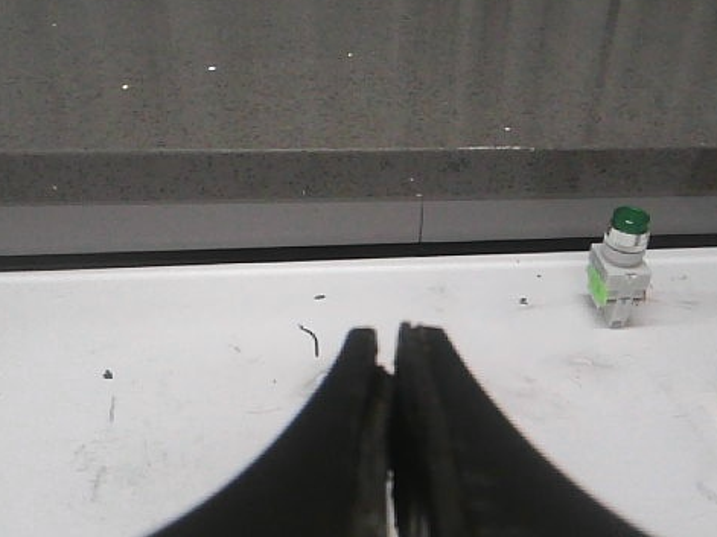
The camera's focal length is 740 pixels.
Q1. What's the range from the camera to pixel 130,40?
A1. 27.0 inches

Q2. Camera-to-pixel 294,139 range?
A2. 20.7 inches

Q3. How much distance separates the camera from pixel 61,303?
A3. 20.7 inches

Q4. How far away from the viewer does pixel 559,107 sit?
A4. 23.0 inches

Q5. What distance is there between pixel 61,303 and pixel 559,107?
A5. 15.6 inches

